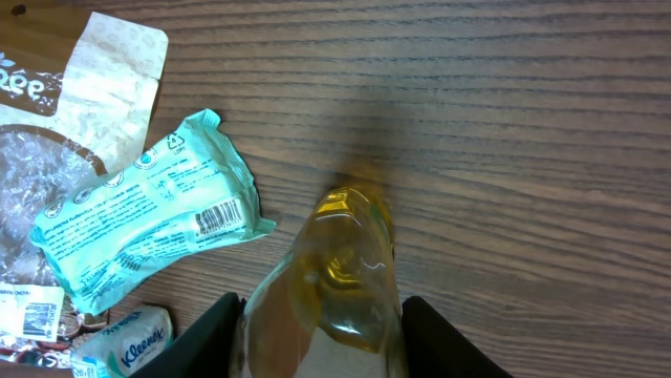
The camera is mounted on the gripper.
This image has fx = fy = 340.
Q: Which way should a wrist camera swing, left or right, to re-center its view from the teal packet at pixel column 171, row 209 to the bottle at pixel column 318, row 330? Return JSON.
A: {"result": "right"}
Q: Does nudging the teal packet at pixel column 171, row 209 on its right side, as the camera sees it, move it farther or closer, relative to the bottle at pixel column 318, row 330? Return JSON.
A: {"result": "farther"}
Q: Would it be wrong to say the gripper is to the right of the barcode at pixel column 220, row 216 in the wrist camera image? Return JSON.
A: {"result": "no"}
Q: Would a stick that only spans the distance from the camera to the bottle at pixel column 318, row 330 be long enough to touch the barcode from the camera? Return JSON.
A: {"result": "no"}
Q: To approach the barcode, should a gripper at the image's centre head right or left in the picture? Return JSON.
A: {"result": "left"}
